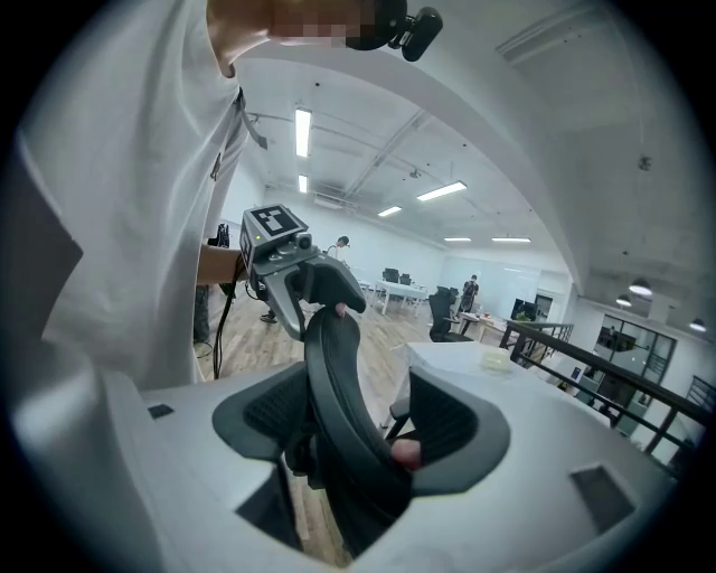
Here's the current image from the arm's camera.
viewer distance to the point at (350,179) = 3.96 m
farthest of the point at (421,340) and the point at (267,174) = the point at (267,174)
nearest to cam (the point at (272,285)|the point at (278,325)) = the point at (272,285)
less depth (the point at (250,198) vs the point at (310,146)) = the point at (310,146)
line length the point at (421,340) to the point at (350,179) = 4.10 m
